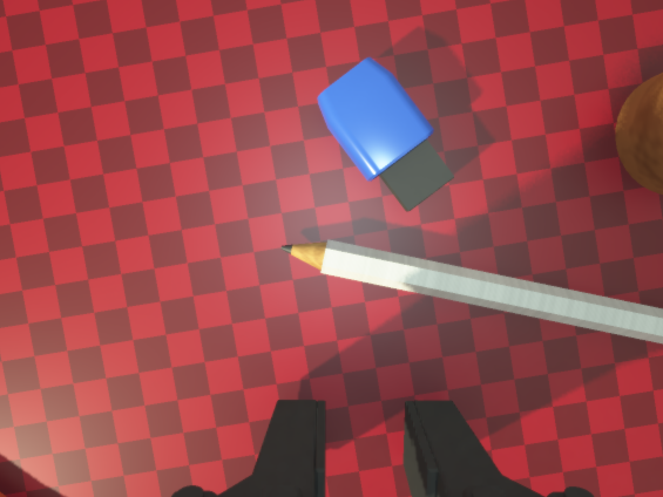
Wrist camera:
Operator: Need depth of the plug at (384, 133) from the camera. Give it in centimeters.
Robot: 11.3 cm.
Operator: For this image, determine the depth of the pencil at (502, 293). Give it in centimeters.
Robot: 11.9 cm.
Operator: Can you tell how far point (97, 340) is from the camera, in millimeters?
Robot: 128 mm.
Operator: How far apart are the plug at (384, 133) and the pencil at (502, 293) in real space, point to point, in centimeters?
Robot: 4.6 cm.
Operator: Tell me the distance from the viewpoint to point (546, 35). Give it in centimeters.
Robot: 12.4 cm.
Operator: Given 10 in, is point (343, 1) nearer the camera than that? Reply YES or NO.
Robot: YES.
